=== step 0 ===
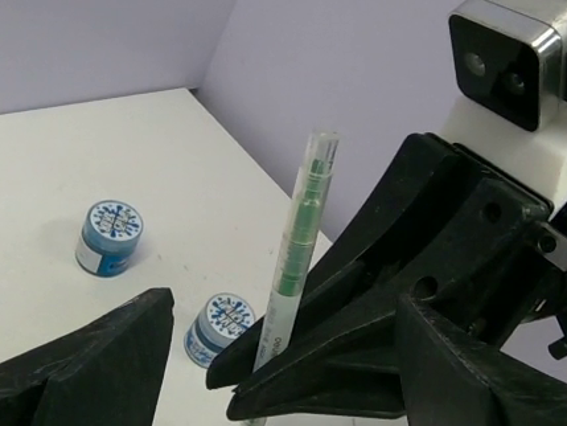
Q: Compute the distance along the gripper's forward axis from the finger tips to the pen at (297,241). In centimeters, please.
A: Roughly 1.5 cm.
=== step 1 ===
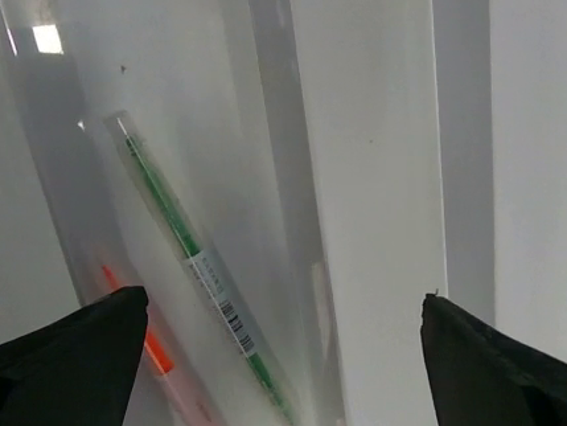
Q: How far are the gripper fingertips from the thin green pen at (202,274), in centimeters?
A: That's about 5.4 cm.
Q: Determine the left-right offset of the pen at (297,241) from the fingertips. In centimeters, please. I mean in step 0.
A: Looks like 0.5 cm to the right.
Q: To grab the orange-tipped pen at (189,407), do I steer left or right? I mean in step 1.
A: From what I can see, left.
